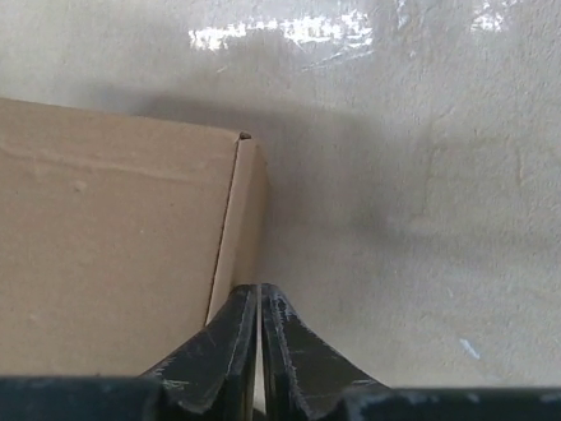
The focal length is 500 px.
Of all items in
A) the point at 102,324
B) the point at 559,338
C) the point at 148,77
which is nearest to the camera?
the point at 102,324

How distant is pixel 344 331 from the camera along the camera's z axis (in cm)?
20.5

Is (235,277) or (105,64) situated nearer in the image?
(235,277)

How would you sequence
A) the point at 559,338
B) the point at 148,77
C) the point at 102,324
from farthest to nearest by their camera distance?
the point at 148,77 > the point at 559,338 > the point at 102,324

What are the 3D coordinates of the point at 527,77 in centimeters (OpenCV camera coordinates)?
(7.3, -3.9, 15.2)

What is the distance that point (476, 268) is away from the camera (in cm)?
17.5

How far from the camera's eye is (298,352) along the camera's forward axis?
0.299ft

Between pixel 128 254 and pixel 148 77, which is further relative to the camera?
pixel 148 77

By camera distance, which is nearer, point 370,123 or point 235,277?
point 235,277

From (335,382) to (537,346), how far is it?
0.413 feet

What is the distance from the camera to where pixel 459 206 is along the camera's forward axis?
0.171 meters

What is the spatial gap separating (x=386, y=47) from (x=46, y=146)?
4.35 inches

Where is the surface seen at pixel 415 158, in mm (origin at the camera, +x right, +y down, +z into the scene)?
(45, -17, 173)

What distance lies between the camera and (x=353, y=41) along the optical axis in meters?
0.170

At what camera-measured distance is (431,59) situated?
162mm

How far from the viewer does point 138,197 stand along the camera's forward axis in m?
0.141

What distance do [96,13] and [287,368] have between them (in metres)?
0.188

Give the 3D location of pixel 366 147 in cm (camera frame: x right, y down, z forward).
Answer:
(3.0, -2.2, 17.9)

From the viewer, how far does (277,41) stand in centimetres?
18.2

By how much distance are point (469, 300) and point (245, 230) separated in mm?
87

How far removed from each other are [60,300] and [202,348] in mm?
68

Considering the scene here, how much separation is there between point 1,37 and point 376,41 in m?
0.186

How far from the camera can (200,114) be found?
205mm
